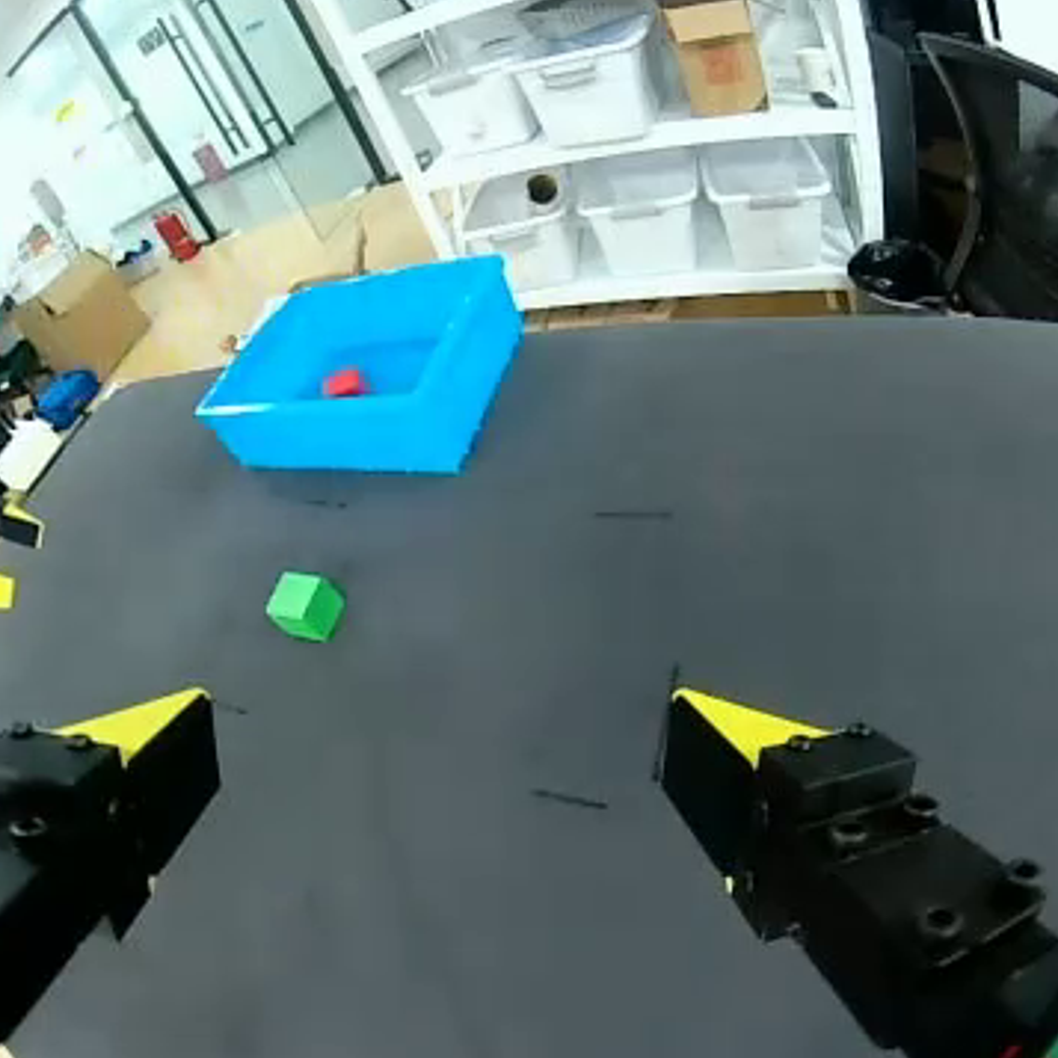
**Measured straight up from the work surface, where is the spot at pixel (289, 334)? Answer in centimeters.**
roughly 4.6 cm

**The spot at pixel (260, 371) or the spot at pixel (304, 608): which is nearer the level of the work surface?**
the spot at pixel (304, 608)

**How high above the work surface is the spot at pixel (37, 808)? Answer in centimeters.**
roughly 23.4 cm

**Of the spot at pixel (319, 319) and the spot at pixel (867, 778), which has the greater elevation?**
the spot at pixel (867, 778)

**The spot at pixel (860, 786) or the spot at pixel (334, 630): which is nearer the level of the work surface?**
the spot at pixel (334, 630)

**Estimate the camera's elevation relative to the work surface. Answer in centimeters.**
roughly 27.7 cm

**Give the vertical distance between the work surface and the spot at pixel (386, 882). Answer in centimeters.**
roughly 0.0 cm

